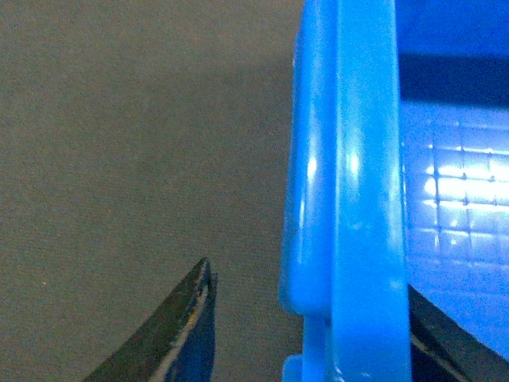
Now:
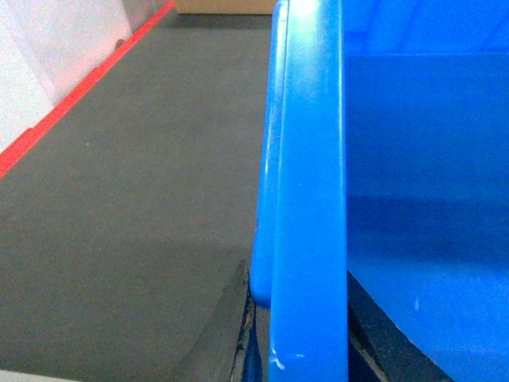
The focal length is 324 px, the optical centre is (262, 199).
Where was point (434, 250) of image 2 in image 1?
out of view
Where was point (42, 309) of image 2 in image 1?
out of view
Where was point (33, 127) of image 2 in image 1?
out of view
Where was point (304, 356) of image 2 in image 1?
moved
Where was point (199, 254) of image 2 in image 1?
[143, 236]
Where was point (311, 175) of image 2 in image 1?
moved
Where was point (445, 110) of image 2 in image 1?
out of view
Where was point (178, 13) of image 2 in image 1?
out of view
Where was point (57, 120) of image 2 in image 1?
out of view
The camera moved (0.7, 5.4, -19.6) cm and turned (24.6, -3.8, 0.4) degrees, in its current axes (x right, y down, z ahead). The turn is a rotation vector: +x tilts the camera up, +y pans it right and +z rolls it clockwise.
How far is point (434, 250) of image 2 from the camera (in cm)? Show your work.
In image 1: out of view, so can't triangulate
Depth by eye ≈ 22.8 cm
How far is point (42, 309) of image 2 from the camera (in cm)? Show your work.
In image 1: out of view, so can't triangulate
Depth by eye ≈ 36.7 cm
